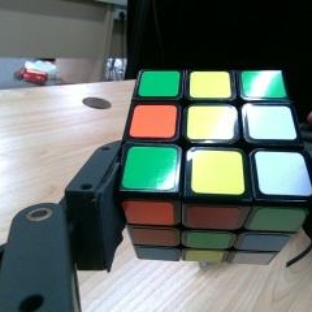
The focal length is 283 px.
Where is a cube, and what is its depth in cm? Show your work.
Location: (216, 122)
Endpoints: (121, 165), (308, 168)
Size in pixels = √((308 - 121)² + (168 - 165)²) = 187 px
Physical size ≈ 5.9 cm
Depth = focal length × physical size / size in pixels = 283 × 5.9 / 187 = 8.9 cm
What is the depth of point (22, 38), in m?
1.443
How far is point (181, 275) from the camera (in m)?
0.239
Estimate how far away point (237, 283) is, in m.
0.247
